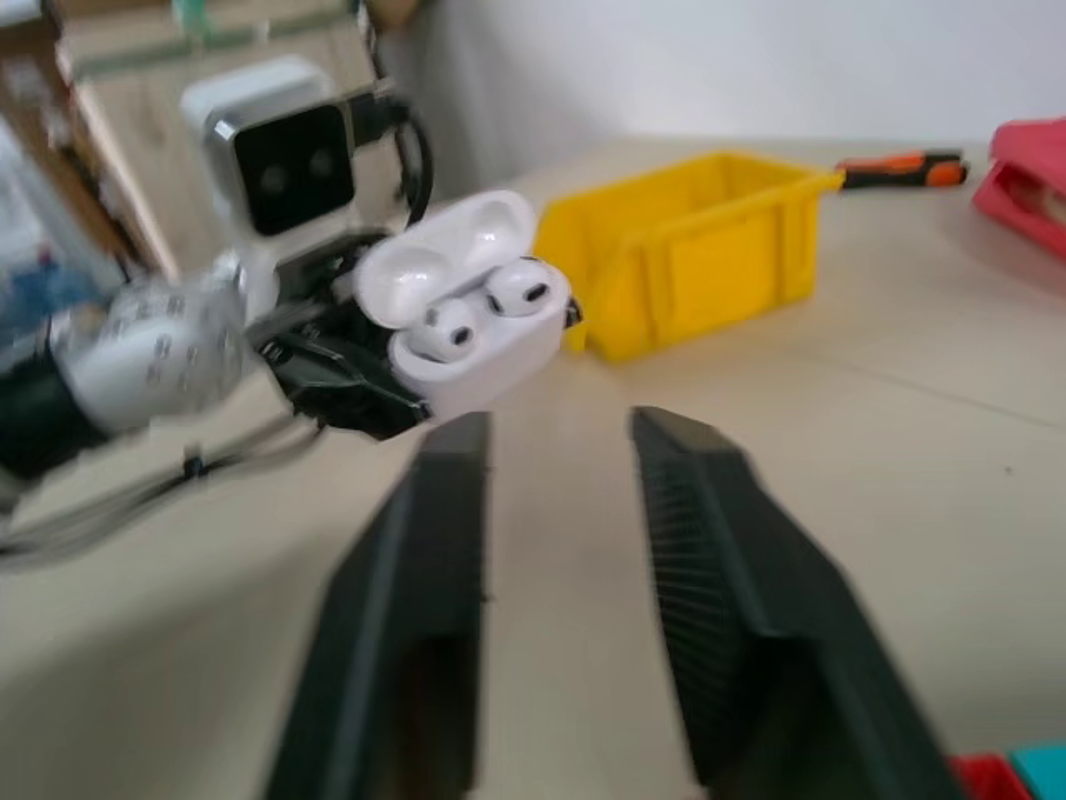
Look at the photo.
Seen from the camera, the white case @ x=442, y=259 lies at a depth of 0.174 m.
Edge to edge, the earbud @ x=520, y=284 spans 0.018 m.
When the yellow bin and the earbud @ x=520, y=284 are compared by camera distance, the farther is the yellow bin.
